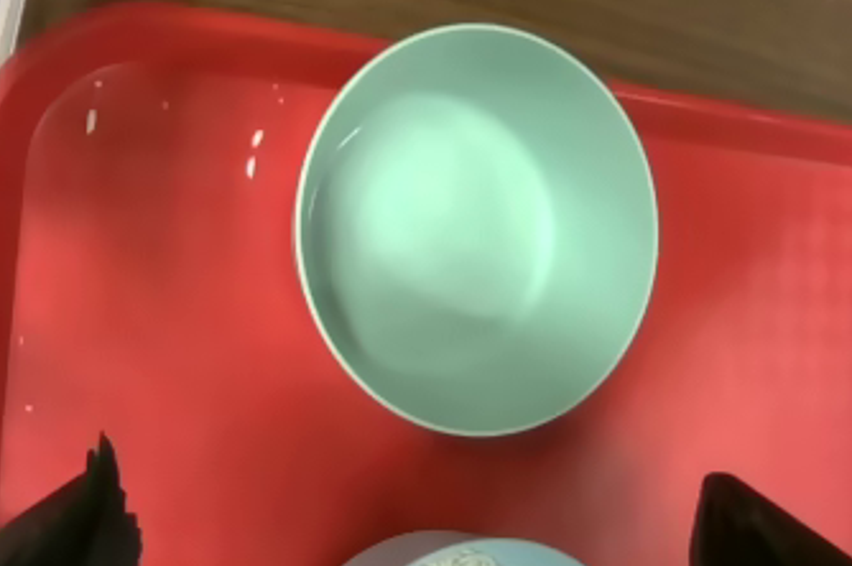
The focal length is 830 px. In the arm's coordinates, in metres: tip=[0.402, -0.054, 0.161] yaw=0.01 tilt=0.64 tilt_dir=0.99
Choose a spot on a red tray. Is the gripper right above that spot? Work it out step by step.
Red tray: pixel (139, 337)
Where the gripper would land: (195, 367)
Offset right in the image: about -0.017 m
Offset up in the image: about 0.010 m
Image right, in the arm's axes = (cos(yaw), sin(yaw)) = (cos(0.01), sin(0.01)) = (1.000, 0.010)
Image up, in the arm's axes = (-sin(yaw), cos(yaw)) = (-0.010, 1.000)
Move = offset right * image right + offset up * image up = -0.017 * (1.000, 0.010) + 0.010 * (-0.010, 1.000) = (-0.017, 0.010) m
Goal = tip + move = (0.402, -0.054) + (-0.017, 0.010) = (0.385, -0.044) m
Distance to move = sqrt((-0.017)^2 + 0.010^2) = 0.01972 m
Lined up (within 0.02 m)? 0.01972 < 0.02, so yes
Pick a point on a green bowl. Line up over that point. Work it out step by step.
Green bowl: pixel (478, 197)
Where the gripper would land: (195, 367)
Offset right in the image: about 0.097 m
Offset up in the image: about 0.057 m
Image right, in the arm's axes = (cos(yaw), sin(yaw)) = (cos(0.01), sin(0.01)) = (1.000, 0.010)
Image up, in the arm's axes = (-sin(yaw), cos(yaw)) = (-0.010, 1.000)
Move = offset right * image right + offset up * image up = 0.097 * (1.000, 0.010) + 0.057 * (-0.010, 1.000) = (0.096, 0.058) m
Goal = tip + move = (0.402, -0.054) + (0.096, 0.058) = (0.498, 0.004) m
Distance to move = sqrt(0.096^2 + 0.058^2) = 0.112 m
Lined up before the move (within 0.02 m)? 0.112 >= 0.02, so no
